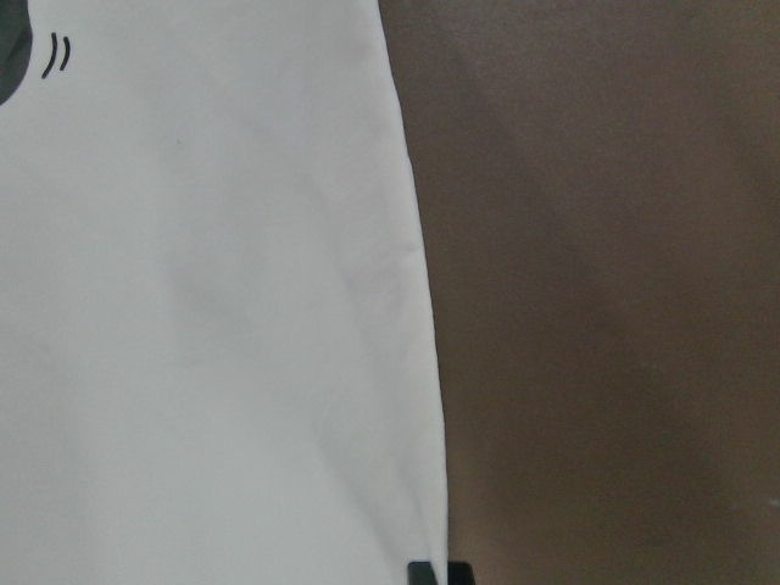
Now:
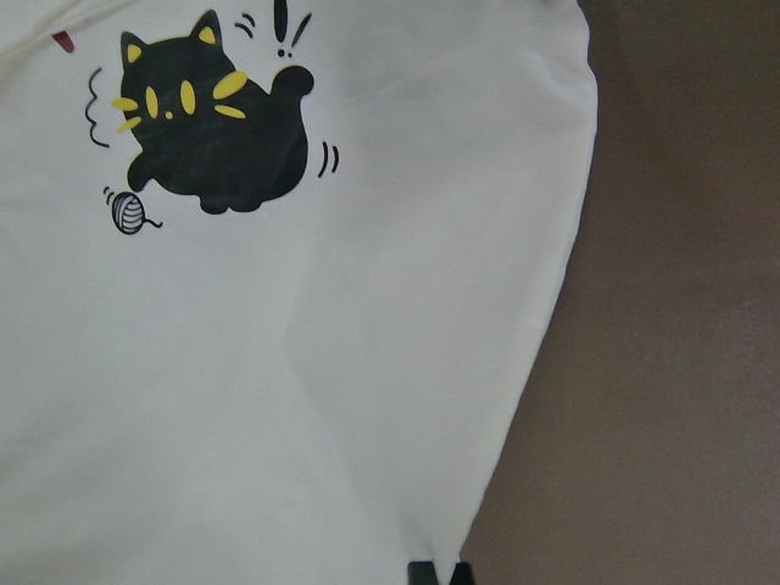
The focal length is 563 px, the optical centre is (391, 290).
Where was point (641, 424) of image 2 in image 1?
out of view
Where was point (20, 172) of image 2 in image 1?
out of view
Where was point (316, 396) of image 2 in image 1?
out of view
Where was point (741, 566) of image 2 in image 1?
out of view
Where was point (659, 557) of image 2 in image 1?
out of view
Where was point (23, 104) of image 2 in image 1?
out of view
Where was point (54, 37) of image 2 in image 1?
out of view
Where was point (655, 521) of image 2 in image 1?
out of view
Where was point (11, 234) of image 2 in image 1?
out of view
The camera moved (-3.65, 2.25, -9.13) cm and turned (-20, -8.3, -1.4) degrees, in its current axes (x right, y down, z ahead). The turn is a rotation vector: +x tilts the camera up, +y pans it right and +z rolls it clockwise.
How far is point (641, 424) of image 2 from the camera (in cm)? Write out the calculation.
In image 1: out of view, so can't triangulate
Depth by eye ≈ 31.6 cm
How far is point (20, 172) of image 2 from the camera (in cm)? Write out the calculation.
In image 1: out of view, so can't triangulate
Depth by eye ≈ 42.8 cm
